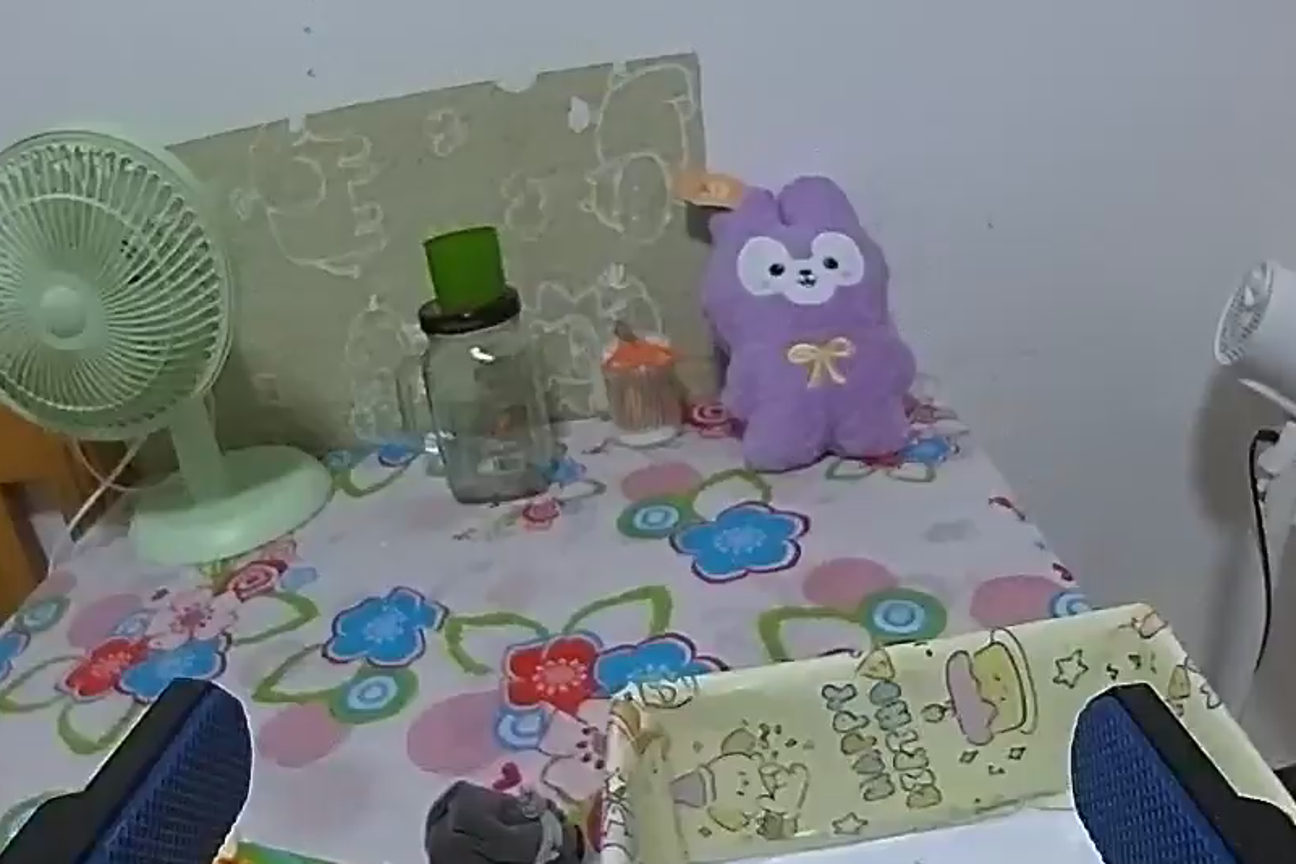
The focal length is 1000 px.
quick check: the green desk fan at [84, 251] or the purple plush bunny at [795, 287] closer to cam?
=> the green desk fan
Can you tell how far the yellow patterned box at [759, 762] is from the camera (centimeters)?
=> 33.4 centimeters
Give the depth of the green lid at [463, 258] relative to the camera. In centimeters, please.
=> 65.4 centimeters
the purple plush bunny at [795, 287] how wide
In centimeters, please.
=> 12.1 centimeters
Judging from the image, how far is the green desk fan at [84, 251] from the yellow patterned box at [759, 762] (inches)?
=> 19.5 inches
